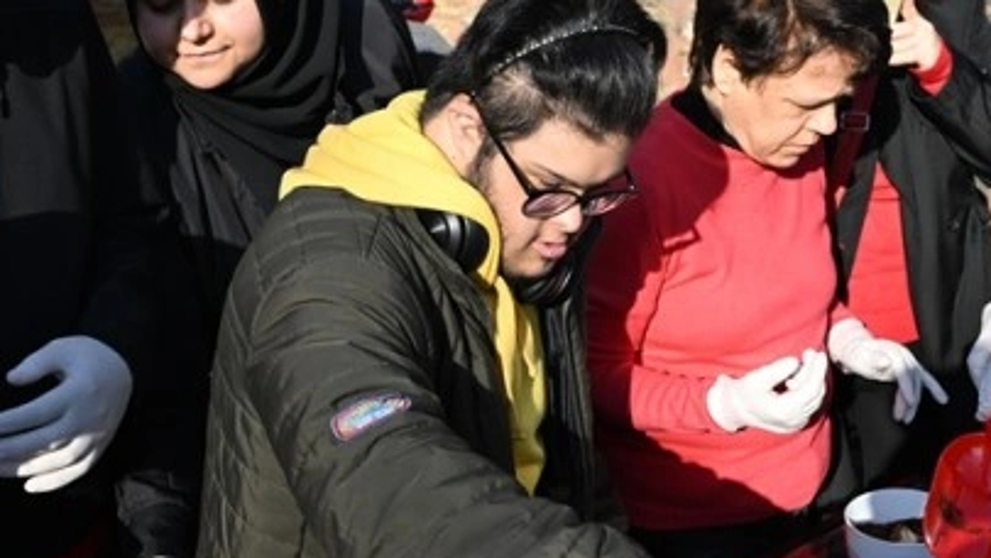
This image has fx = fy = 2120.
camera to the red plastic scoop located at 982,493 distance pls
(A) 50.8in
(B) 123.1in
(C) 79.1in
(C) 79.1in
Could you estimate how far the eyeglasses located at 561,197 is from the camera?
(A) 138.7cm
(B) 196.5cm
(B) 196.5cm
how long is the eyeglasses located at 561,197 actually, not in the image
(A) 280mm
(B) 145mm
(B) 145mm
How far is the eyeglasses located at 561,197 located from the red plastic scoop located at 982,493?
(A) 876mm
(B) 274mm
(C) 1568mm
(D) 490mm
(D) 490mm
